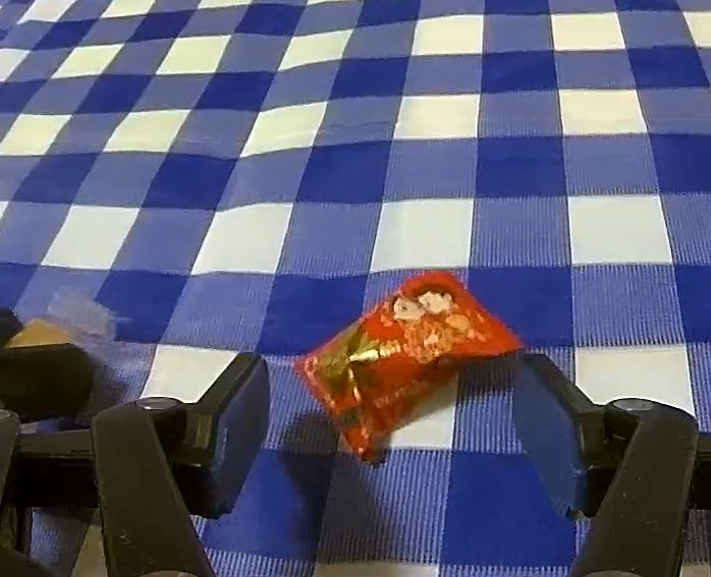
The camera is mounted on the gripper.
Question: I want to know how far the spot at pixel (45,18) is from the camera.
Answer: Roughly 35.9cm

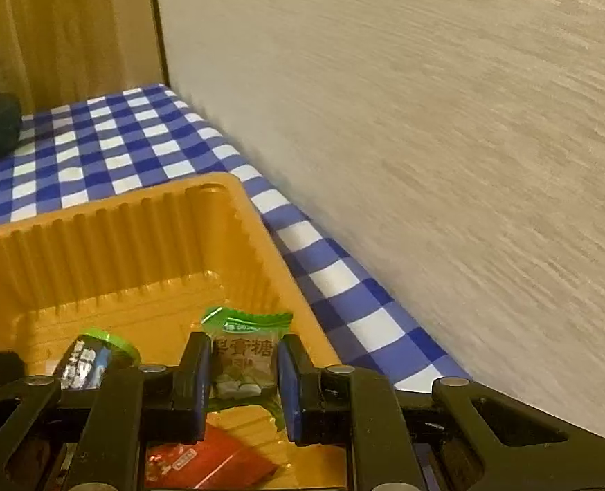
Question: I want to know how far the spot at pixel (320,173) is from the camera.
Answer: Roughly 39.5cm

